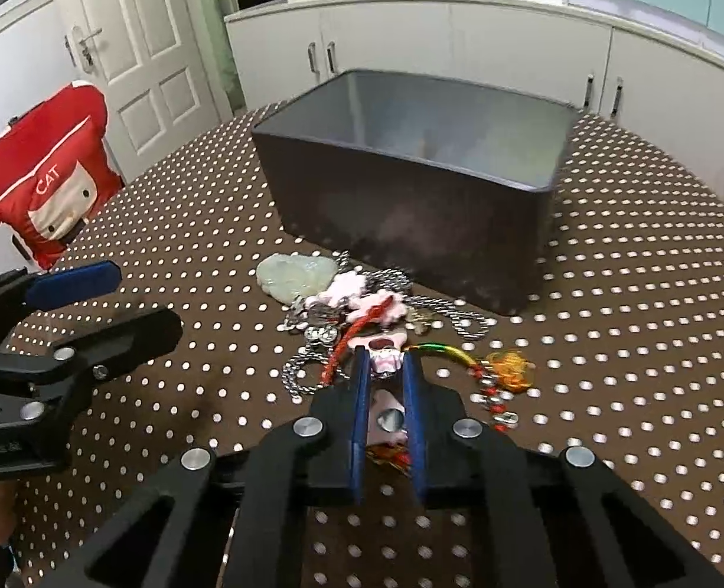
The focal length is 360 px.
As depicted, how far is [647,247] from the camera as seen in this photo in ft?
0.529

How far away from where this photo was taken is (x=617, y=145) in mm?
229

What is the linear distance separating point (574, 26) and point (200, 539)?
0.881 metres

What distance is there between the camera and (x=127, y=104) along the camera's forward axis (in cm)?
132.6

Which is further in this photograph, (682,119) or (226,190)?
(682,119)

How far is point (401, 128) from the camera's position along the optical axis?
213mm

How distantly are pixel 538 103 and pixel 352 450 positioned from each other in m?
0.176

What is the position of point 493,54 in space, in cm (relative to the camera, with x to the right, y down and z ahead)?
(29.1, -53.5, 65.2)

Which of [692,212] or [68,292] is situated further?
[692,212]

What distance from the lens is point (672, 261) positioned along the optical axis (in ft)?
0.497

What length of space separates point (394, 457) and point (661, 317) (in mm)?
141

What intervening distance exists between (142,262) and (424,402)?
20.5 centimetres

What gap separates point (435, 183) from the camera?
4.78 inches

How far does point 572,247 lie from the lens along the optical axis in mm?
170

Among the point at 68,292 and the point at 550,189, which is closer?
the point at 550,189

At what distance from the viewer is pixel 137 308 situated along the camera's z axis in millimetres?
184

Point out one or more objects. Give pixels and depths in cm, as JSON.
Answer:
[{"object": "orange knot", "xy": [509, 365], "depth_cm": 12.9}, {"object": "dark grey rectangular metal box", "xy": [415, 202], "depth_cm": 13.4}, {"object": "pale pink charm", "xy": [385, 356], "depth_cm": 12.2}, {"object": "pale green carved jade pendant", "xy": [294, 276], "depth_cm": 17.4}]

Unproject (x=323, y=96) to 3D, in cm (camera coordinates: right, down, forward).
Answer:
(-2.4, -11.5, 19.1)
